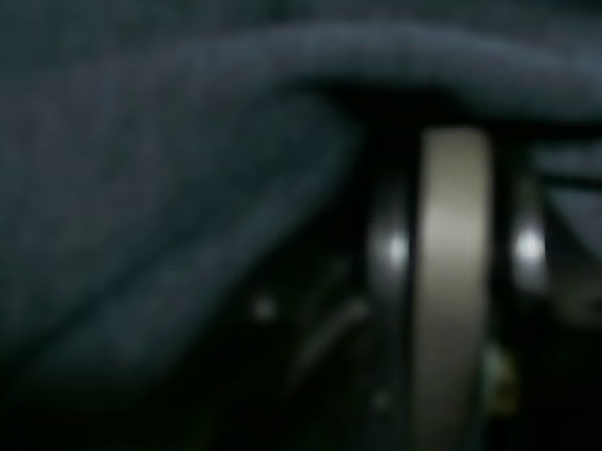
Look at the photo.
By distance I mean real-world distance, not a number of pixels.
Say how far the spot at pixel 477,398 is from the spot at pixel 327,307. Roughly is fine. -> 24 millimeters.
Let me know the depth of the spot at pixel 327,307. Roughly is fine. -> 89 millimeters.
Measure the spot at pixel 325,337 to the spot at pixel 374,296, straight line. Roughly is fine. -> 10 millimeters.
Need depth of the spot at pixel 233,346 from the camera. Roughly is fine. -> 82 millimeters.
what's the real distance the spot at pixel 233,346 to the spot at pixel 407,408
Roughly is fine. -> 29 millimeters.
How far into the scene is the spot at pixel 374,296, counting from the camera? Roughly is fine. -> 94 millimeters.
